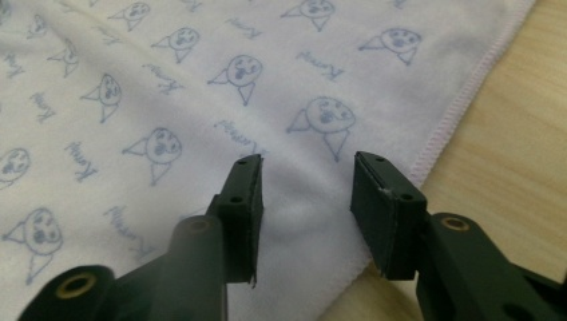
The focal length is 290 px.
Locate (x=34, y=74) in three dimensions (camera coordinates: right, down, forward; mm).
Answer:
(-167, -58, 193)

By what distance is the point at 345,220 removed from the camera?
9.8cm

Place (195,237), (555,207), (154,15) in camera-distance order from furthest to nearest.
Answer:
(154,15) → (555,207) → (195,237)

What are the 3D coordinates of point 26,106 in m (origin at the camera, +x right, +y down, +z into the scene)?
(-0.162, -0.034, 0.182)

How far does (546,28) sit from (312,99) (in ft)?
0.393

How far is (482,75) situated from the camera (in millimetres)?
119

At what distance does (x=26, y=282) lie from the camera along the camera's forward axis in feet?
0.376

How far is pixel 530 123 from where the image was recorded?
0.390ft

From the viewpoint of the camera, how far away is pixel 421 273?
0.070 m

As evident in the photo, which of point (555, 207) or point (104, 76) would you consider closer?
point (555, 207)

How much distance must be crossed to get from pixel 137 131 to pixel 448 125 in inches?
5.73

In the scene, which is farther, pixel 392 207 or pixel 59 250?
pixel 59 250

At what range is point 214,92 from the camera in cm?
14.8

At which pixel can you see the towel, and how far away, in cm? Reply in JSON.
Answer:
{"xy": [166, 100], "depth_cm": 15.1}

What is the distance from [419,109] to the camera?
0.115 meters

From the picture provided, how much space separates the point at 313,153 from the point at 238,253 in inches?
2.18

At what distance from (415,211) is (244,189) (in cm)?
4.3

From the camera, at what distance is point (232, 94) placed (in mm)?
145
